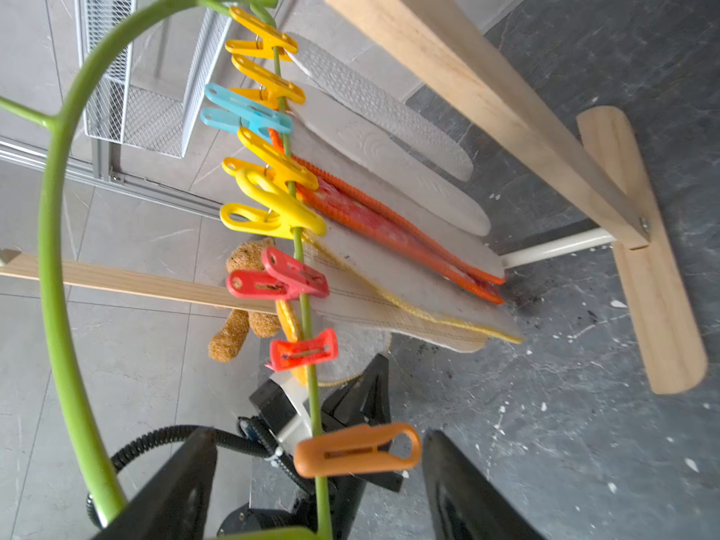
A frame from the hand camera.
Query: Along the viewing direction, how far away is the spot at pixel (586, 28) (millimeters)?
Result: Looks like 328 millimeters.
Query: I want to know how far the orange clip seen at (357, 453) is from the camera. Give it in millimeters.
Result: I'd say 139 millimeters.
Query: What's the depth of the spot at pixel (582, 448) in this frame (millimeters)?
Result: Depth: 275 millimeters.
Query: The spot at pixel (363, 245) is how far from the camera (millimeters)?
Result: Depth: 202 millimeters.
